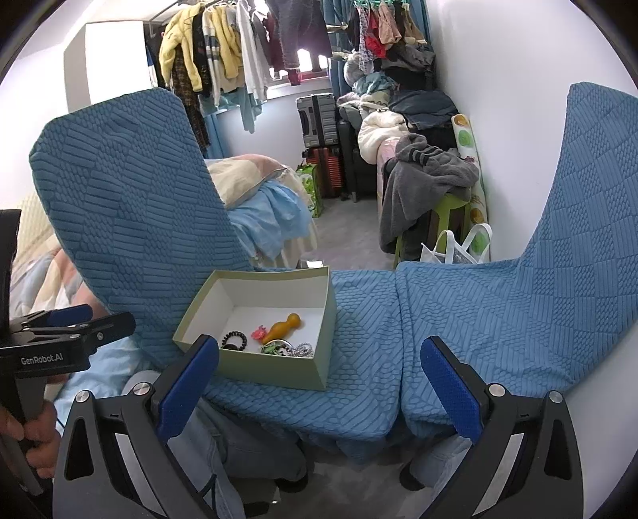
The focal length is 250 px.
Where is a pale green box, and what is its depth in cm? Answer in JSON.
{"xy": [233, 300], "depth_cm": 51.3}
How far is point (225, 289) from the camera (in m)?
0.49
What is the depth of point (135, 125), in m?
0.28
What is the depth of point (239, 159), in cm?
69.2
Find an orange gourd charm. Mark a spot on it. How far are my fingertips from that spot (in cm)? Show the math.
Where the fingertips would meet: pixel (318, 332), depth ≈ 12.9 cm
Orange gourd charm: pixel (280, 328), depth ≈ 44.2 cm
Ahead = object depth - fingertip depth = 44.2 - 12.9 = 31.3 cm
Right of the fingertips ≈ -6.9 cm
Down from the fingertips ≈ 8.1 cm
Total distance = √(ahead² + right² + down²) = √(31.3² + (-6.9)² + 8.1²) = 33.1 cm
